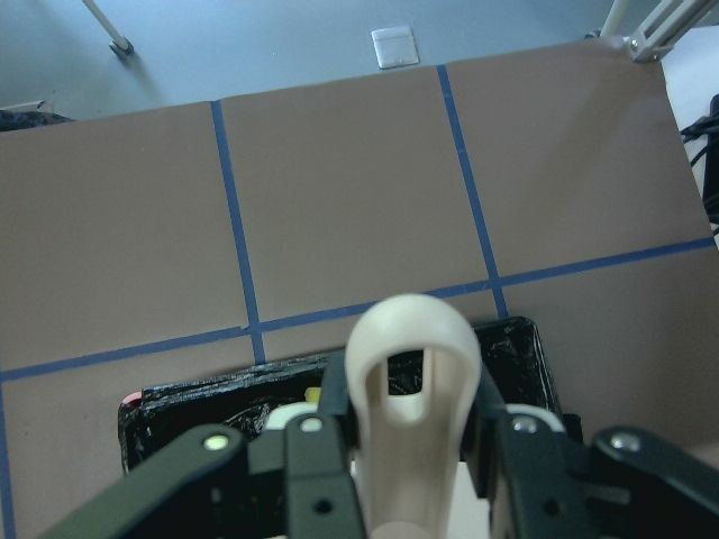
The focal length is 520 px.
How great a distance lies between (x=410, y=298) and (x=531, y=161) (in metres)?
0.462

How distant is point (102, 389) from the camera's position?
0.471 m

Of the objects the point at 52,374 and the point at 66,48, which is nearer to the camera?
the point at 52,374

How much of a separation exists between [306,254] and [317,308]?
0.179 ft

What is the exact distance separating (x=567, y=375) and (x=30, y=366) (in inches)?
19.66

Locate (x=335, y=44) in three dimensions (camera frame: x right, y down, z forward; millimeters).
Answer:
(-70, -537, 1245)

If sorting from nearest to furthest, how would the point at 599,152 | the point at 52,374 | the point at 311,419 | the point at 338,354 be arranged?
the point at 311,419, the point at 338,354, the point at 52,374, the point at 599,152

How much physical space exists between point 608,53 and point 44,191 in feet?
2.013

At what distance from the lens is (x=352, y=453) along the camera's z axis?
131 millimetres

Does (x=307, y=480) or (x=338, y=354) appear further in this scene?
(x=338, y=354)

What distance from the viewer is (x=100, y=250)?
1.640 ft

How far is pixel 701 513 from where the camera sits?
86 millimetres

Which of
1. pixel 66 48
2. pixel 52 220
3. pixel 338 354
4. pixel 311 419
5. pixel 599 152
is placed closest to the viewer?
pixel 311 419

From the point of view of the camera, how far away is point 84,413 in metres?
0.465

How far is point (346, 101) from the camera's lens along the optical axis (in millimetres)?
549

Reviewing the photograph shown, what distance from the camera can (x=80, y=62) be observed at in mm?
1188

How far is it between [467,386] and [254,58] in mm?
1248

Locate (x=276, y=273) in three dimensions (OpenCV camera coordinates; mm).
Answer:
(-85, 5, 503)

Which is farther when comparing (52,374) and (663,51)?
(663,51)

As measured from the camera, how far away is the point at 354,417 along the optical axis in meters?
0.129

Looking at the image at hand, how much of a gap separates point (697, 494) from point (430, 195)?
456mm

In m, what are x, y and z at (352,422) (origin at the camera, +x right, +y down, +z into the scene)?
(-0.003, 0.038, 0.128)

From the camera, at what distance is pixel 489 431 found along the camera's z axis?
117 mm
